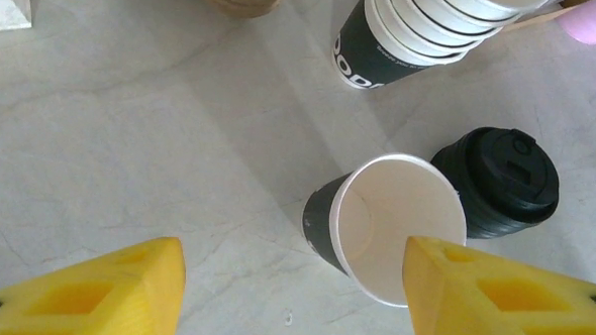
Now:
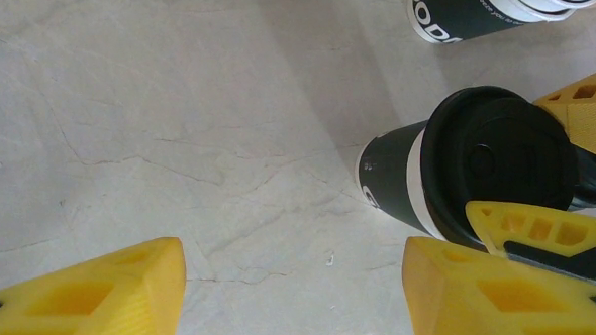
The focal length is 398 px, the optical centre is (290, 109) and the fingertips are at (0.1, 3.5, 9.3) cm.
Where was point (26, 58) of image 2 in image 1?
out of view
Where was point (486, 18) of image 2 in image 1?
[394, 66]
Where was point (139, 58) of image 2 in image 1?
[75, 151]
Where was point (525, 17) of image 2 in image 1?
[424, 63]
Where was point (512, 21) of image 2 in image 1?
[416, 67]
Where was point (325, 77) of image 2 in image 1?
[260, 139]
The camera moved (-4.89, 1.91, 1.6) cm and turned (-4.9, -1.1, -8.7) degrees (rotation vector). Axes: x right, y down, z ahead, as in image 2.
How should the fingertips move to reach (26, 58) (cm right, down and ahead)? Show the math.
Same point in image 1: out of view, so can't triangulate
Estimated depth ≈ 26.3 cm
Right of the camera ≈ -17.6 cm
Down from the camera ≈ -3.4 cm
Offset = (right, down, depth) − fingertips = (-17.6, -3.4, 26.3) − (0.1, 3.5, 9.3) = (-17.7, -6.9, 17.0) cm
Would the fingertips close on that exact spot? no
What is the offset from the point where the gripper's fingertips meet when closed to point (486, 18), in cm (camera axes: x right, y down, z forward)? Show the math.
Same point in image 1: (394, 66)
Lens distortion: small
With the camera's turn undone = (394, 66) rotated by (4.9, 1.1, 8.7) degrees = (411, 48)
Parallax in x = 411 − 486 = -75 px
Pixels from centre = 411 − 290 = 121 px
Depth = (focal length × move right − pixels from centre × move ahead) ÷ parallax = (398 × (-4.89) − 121 × 1.6) ÷ (-75) = (-1946.22 − 193.6) ÷ (-75) = -2139.82 ÷ (-75) = 28.5 cm
Right of the camera ≈ 14.2 cm
Down from the camera ≈ -6.6 cm
Offset = (right, down, depth) − fingertips = (14.2, -6.6, 28.5) − (0.1, 3.5, 9.3) = (14.1, -10.1, 19.2) cm
Would the fingertips close on that exact spot? no
